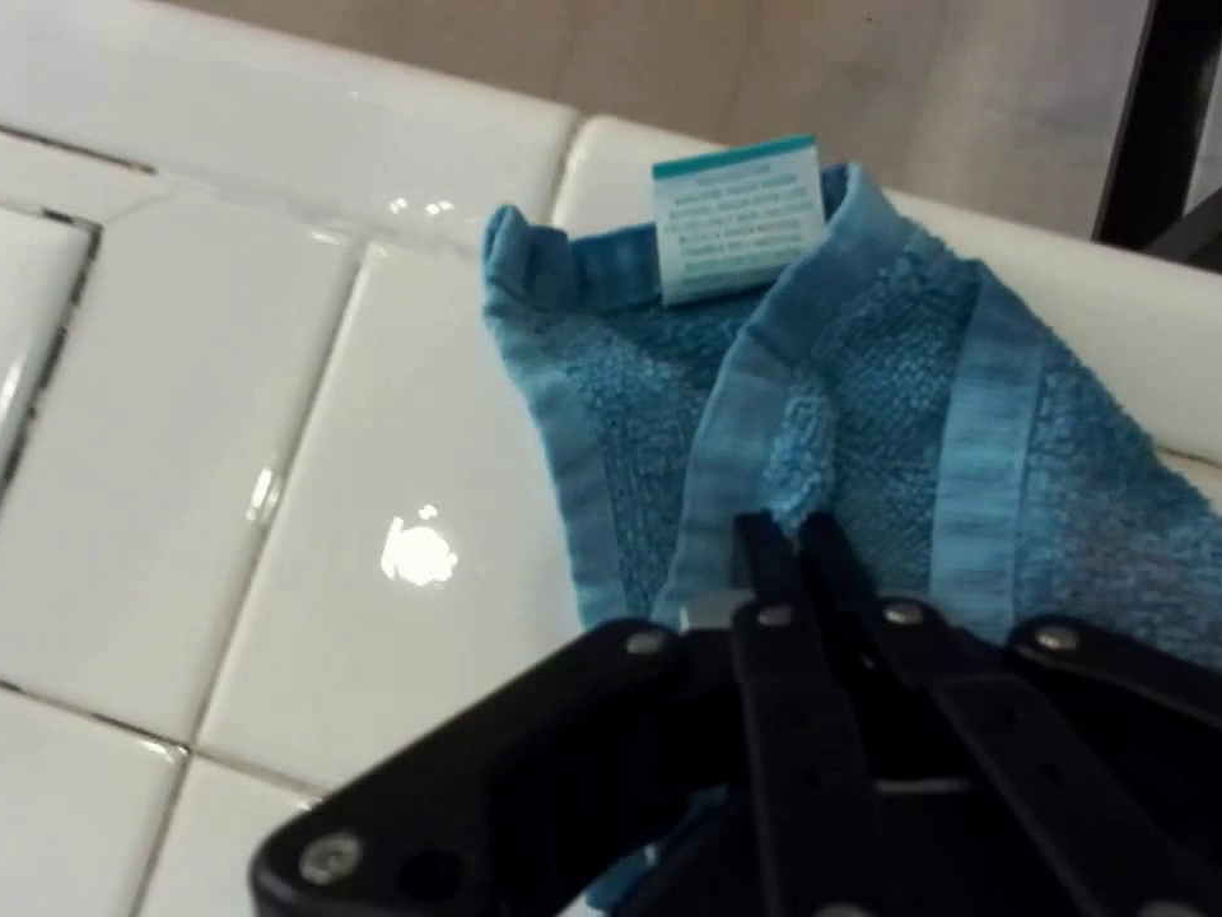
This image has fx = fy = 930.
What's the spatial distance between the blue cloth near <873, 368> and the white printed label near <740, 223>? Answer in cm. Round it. 4 cm.
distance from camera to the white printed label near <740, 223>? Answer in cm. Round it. 18 cm.
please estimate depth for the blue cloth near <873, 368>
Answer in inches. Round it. 7 in.
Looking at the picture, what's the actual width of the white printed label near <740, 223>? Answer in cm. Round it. 3 cm.
